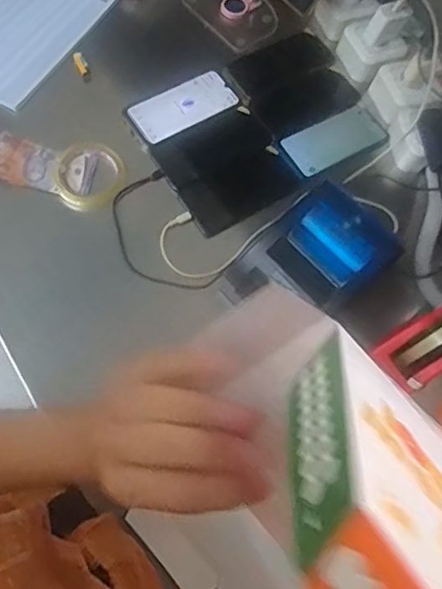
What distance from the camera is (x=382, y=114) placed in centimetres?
81.4

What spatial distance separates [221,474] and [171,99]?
2.088 feet

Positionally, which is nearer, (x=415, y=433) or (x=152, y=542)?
(x=415, y=433)

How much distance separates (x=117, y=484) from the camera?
27.0 centimetres

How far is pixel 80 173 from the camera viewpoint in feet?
2.314

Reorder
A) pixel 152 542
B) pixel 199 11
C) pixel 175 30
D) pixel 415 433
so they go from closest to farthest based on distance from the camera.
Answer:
pixel 415 433 < pixel 152 542 < pixel 199 11 < pixel 175 30

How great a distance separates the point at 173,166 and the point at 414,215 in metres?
0.340

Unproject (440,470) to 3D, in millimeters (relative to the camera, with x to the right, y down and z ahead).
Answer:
(83, 65, 235)

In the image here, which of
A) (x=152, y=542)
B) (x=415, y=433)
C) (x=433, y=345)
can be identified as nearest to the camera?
(x=415, y=433)

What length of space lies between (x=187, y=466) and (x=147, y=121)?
59.7 centimetres

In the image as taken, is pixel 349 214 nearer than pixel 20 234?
Yes

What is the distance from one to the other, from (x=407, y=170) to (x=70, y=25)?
55.7cm

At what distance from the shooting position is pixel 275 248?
639 millimetres

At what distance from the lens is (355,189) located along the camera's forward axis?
32.38 inches

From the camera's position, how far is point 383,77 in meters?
0.792

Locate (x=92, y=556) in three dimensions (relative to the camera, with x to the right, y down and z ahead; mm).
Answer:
(-99, 192, 443)

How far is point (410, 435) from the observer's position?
0.749ft

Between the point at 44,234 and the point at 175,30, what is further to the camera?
the point at 175,30

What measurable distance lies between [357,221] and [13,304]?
1.695 feet

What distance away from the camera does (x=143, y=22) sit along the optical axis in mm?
1062

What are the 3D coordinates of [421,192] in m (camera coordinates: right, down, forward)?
(0.278, -0.147, 0.775)

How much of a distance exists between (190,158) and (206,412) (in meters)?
0.557

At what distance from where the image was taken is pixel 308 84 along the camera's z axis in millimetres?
889
